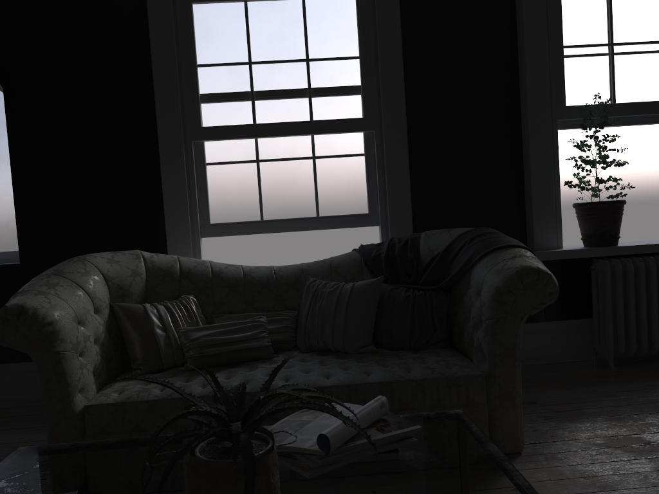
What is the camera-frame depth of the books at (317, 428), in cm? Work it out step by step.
Edge pixels: (276, 439), (389, 408)
Actual span across the view ≈ 32.2 cm
Apparent span = √((389 − 276)² + (439 − 408)²) = 117 px
Focal length ≈ 570 px
Distance = focal length × actual span ÷ apparent span = 570 × 32.2 ÷ 117 = 156.9 cm
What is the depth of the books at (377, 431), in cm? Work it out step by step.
Edge pixels: (320, 458), (404, 419)
Actual span across the view ≈ 25.7 cm
Apparent span = √((404 − 320)² + (458 − 419)²) = 93 px
Distance = focal length × actual span ÷ apparent span = 570 × 25.7 ÷ 93 = 157.5 cm
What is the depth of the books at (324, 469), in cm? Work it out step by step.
Edge pixels: (278, 456), (375, 456)
Actual span across the view ≈ 26.9 cm
Apparent span = 375 − 278 = 97 px
Distance = focal length × actual span ÷ apparent span = 570 × 26.9 ÷ 97 = 158.1 cm
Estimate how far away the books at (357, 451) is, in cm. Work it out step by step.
Edge pixels: (285, 464), (415, 440)
Actual span across the view ≈ 37.3 cm
Apparent span = √((415 − 285)² + (464 − 440)²) = 132 px
Distance = focal length × actual span ÷ apparent span = 570 × 37.3 ÷ 132 = 161.1 cm
